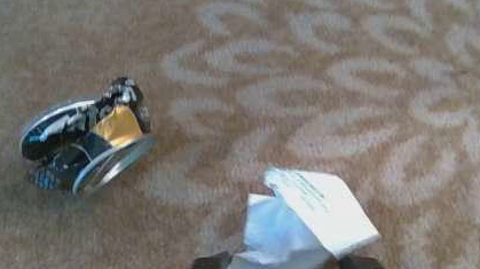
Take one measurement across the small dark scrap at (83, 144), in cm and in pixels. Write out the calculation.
Actual size ~ 6.8 cm
Endpoints: (30, 170), (148, 114)
Size in pixels = sqrt((148 - 30)**2 + (170 - 114)**2) = 131 px
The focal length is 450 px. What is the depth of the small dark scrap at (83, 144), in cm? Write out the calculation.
Depth = focal length * actual size / size in pixels = 450 * 6.8 / 131 = 23.4 cm
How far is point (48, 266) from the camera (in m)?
0.240
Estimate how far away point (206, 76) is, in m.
0.311
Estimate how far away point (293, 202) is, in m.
0.210
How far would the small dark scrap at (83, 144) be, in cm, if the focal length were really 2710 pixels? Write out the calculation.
Depth = focal length * actual size / size in pixels = 2710 * 6.8 / 131 = 140.7 cm
